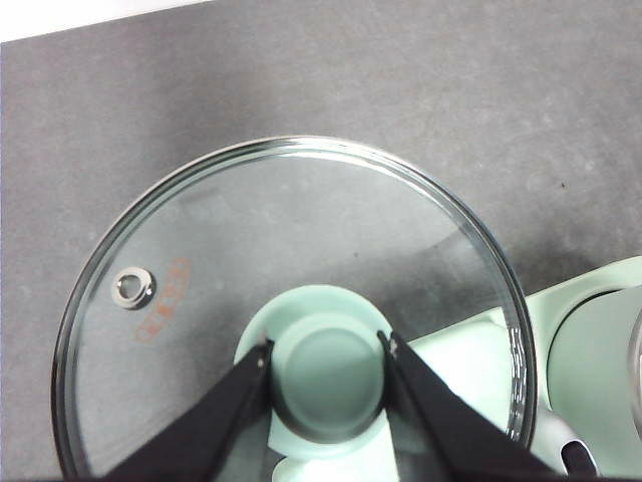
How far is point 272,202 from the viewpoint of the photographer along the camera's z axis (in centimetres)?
40.7

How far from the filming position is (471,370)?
0.996 feet

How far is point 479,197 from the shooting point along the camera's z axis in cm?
43.8

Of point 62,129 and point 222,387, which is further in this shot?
point 62,129

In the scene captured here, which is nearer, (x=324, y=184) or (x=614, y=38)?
(x=324, y=184)

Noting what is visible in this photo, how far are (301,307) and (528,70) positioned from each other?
0.47 m

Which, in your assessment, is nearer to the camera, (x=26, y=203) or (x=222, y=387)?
(x=222, y=387)

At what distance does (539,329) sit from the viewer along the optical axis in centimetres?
35.0

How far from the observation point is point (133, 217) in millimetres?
151

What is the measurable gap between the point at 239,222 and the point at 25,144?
0.19 meters

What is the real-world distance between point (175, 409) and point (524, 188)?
371mm

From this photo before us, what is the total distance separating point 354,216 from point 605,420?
0.24m

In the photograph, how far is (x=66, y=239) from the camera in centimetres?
37.6

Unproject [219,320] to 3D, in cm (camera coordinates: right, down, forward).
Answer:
(-9.0, 6.6, 37.7)

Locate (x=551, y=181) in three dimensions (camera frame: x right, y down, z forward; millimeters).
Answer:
(220, -60, 452)

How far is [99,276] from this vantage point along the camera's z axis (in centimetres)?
14.6

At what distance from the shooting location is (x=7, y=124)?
0.40 meters

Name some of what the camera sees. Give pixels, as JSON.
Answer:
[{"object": "glass lid", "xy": [290, 301]}]
